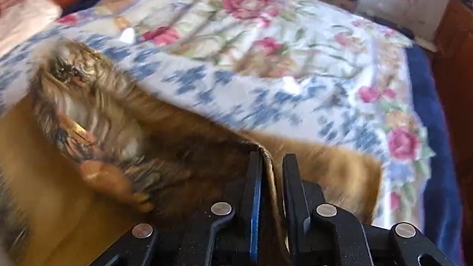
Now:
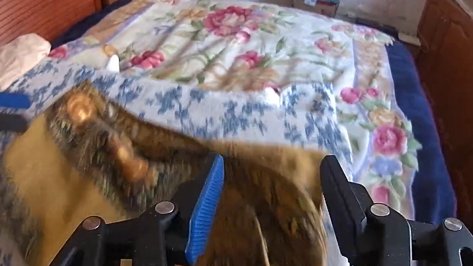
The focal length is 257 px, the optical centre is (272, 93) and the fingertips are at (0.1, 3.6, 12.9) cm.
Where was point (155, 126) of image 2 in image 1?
[174, 106]
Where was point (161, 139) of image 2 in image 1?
[180, 121]
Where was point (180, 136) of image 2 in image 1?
[204, 120]
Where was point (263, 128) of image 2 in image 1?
[299, 123]
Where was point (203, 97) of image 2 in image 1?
[230, 80]
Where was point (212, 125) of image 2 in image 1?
[240, 112]
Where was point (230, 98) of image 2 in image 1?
[261, 85]
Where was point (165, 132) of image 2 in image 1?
[186, 115]
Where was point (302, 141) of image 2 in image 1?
[339, 140]
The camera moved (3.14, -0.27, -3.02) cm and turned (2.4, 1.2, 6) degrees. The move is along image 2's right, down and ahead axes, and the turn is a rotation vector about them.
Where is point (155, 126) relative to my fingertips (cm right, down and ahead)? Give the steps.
In image 1: (174, 106)
Lens distortion: too large to triangulate
Estimated depth ≈ 20.2 cm
Right of the camera ≈ -10.0 cm
Down from the camera ≈ 2.8 cm
From the fingertips = (right, down, depth) - fingertips = (-10.0, 2.8, 20.2) - (0.1, 3.6, 12.9) = (-10.1, -0.8, 7.3) cm
Would the fingertips close on that exact spot? no
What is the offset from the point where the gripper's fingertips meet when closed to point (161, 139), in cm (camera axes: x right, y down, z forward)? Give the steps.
In image 1: (180, 121)
Lens distortion: too large to triangulate
Estimated depth ≈ 19.0 cm
Right of the camera ≈ -8.9 cm
Down from the camera ≈ 3.7 cm
From the fingertips = (right, down, depth) - fingertips = (-8.9, 3.7, 19.0) - (0.1, 3.6, 12.9) = (-9.0, 0.1, 6.1) cm
Would the fingertips close on that exact spot? no
